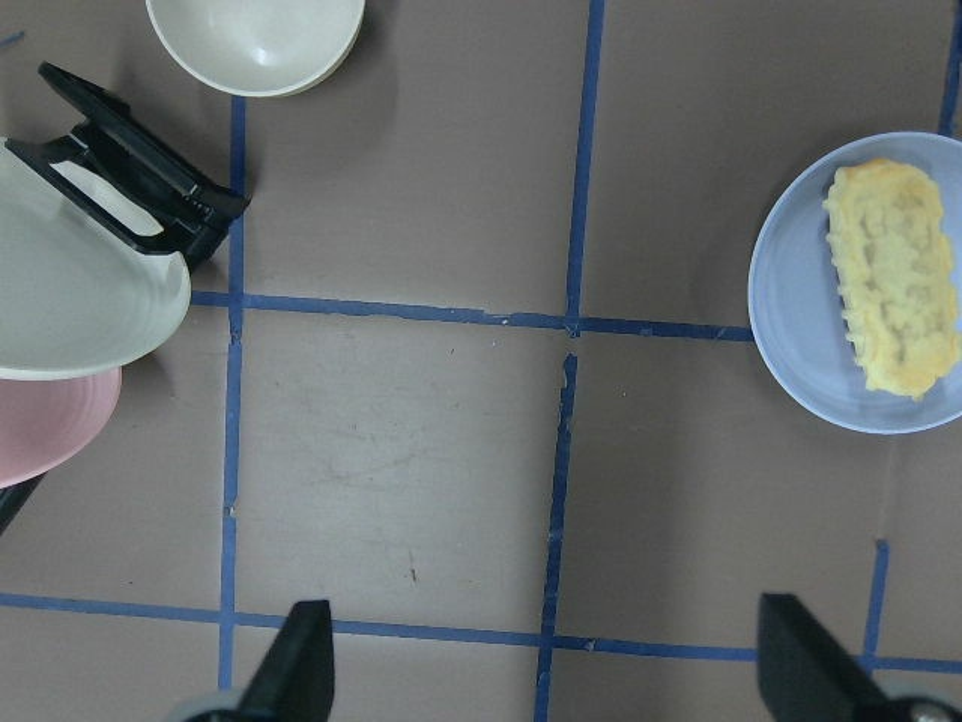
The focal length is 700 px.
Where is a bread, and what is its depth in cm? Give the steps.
Pixel: (883, 203)
Endpoints: (872, 161), (919, 397)
Size in pixels = sqrt((919 - 872)^2 + (397 - 161)^2) = 241 px
True size: about 15.6 cm
Depth = focal length * true size / size in pixels = 700 * 15.6 / 241 = 45.3 cm
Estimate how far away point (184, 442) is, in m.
0.509
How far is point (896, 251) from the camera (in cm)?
43.5
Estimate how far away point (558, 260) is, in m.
0.488
